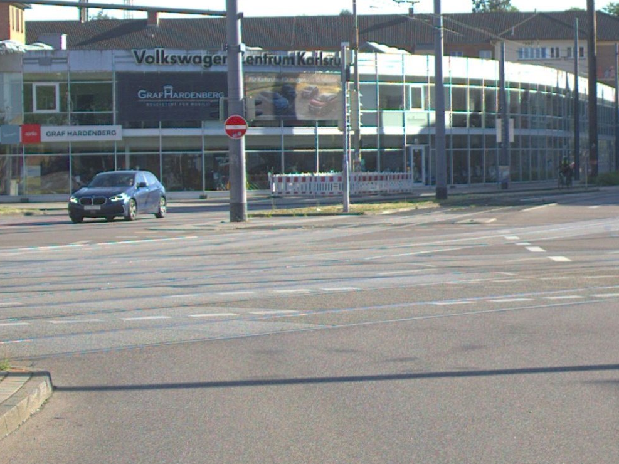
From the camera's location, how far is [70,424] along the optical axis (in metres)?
13.0

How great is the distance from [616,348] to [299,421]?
5.66m

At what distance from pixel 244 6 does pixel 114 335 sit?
36.2 metres

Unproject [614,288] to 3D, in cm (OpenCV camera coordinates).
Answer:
(362, 66, 2545)

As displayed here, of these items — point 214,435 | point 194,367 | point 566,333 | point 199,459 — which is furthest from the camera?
point 566,333

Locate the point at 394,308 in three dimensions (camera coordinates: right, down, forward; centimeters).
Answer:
(90, 79, 2256)

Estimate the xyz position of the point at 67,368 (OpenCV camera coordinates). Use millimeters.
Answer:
(-1825, 1020, 16225)

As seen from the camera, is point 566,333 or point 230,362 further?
point 566,333

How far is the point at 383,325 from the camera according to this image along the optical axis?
2000 centimetres

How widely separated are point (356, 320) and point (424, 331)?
4.23ft

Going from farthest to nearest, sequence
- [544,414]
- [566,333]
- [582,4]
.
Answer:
[582,4], [566,333], [544,414]

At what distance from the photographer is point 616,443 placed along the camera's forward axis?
12413 millimetres

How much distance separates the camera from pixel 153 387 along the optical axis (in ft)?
49.2

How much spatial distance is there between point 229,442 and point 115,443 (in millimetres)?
661

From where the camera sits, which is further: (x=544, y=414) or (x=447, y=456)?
(x=544, y=414)

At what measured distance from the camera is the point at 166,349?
59.1 feet

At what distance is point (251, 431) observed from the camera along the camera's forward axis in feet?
41.7

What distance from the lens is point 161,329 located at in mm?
20107

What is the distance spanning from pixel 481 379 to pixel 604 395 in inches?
47.9

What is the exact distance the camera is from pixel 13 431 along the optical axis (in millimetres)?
11977

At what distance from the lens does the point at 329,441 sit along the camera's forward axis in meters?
12.3

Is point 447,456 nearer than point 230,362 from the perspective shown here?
Yes

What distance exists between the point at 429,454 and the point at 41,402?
103 inches
